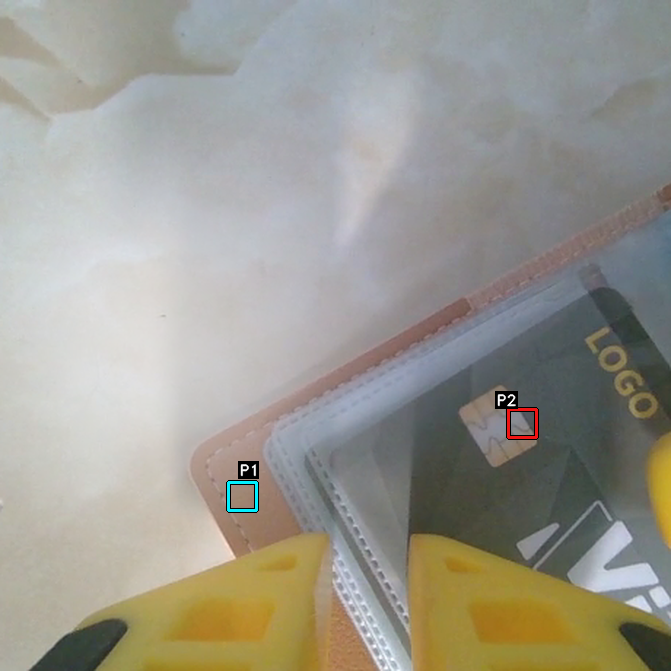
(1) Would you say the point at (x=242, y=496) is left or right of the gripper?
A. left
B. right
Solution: A
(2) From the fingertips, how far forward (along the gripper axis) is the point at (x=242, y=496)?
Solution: 7 millimetres.
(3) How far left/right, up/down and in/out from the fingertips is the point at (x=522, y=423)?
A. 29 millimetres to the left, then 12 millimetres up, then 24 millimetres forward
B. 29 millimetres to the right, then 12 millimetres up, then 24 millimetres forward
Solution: B
